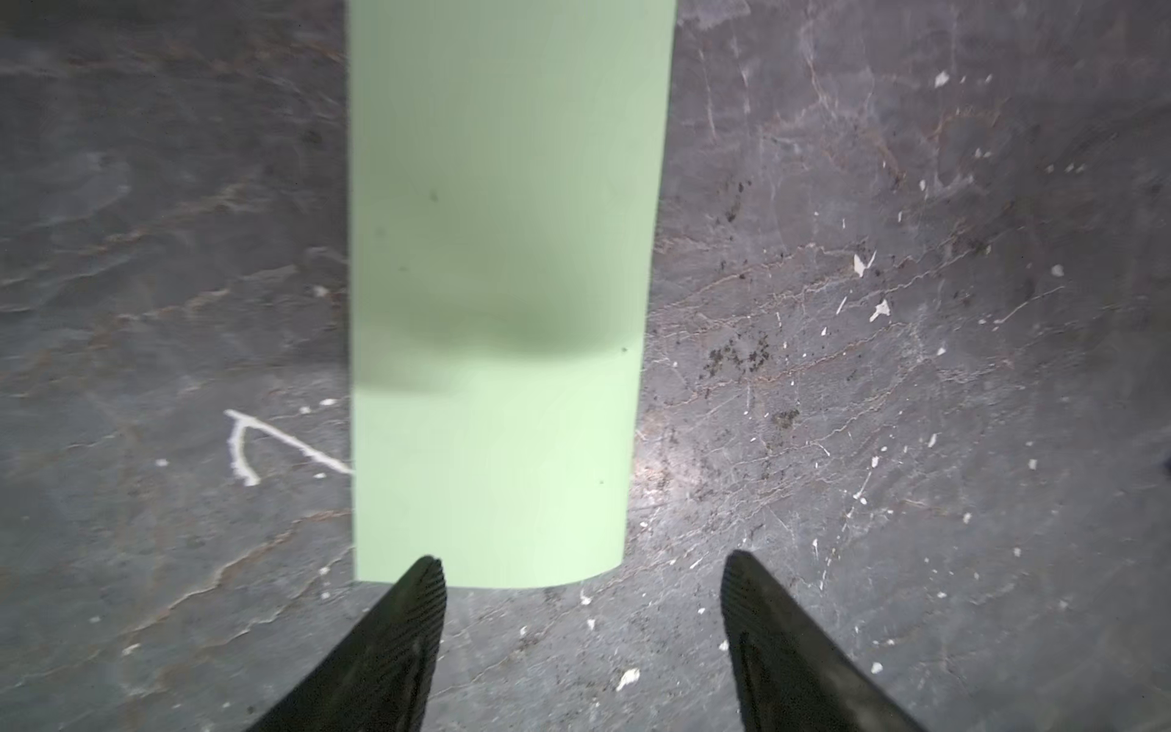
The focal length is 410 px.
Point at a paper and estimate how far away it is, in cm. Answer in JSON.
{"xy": [501, 318], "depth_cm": 14.3}
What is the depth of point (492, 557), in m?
0.162
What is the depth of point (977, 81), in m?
0.172
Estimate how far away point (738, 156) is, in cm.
15.3
